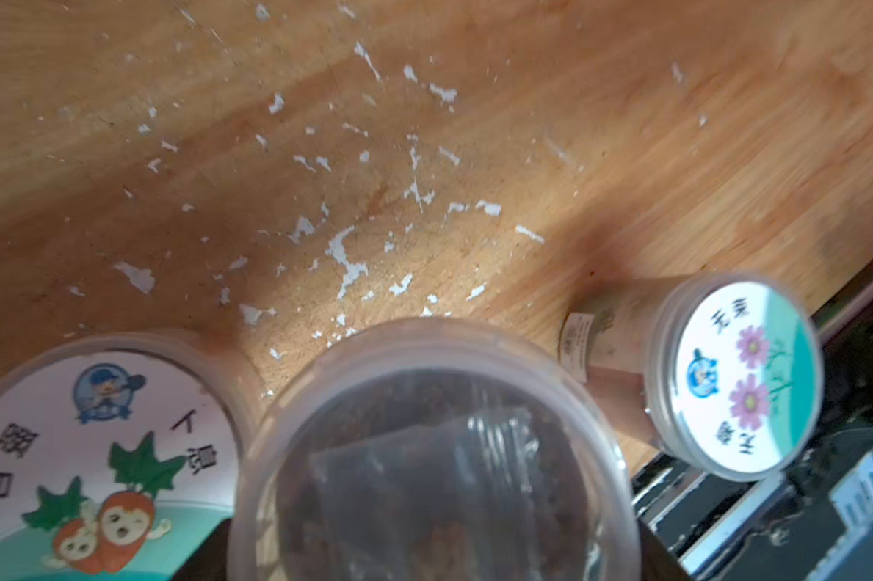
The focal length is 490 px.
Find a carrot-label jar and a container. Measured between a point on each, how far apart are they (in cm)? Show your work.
Carrot-label jar: at (93, 474), depth ~ 14.3 cm
Container: at (695, 355), depth ~ 20.4 cm
Difference across the image ~ 20.8 cm
Depth difference = 20.4 - 14.3 = 6.1 cm
Distance = sqrt(difference across the image**2 + depth difference**2) = sqrt(20.8**2 + 6.1**2) = 21.7 cm
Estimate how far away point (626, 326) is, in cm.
23.5
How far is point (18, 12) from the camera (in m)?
0.220
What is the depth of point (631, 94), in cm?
30.9
